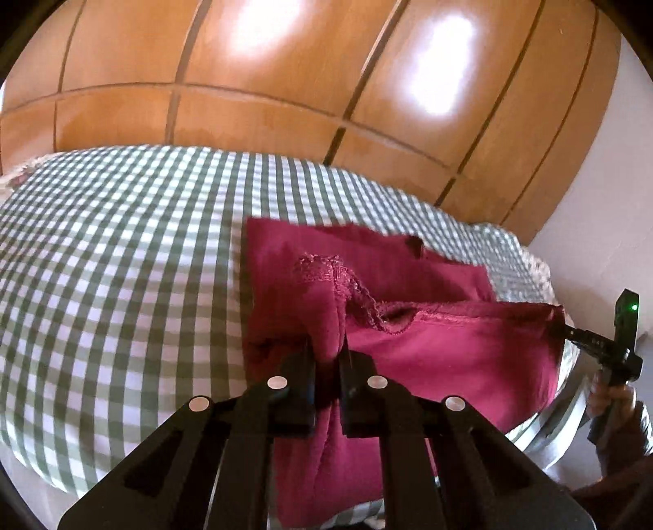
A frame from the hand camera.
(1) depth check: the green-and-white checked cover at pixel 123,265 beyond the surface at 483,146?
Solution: No.
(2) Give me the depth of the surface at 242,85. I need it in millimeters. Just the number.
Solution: 399
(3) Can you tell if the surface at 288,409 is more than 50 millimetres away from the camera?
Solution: Yes.
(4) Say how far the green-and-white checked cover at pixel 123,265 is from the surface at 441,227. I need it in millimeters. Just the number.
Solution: 650
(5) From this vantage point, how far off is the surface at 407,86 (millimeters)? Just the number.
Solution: 456
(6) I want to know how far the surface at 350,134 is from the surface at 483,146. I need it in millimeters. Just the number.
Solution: 438
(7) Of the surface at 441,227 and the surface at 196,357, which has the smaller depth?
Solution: surface at 196,357
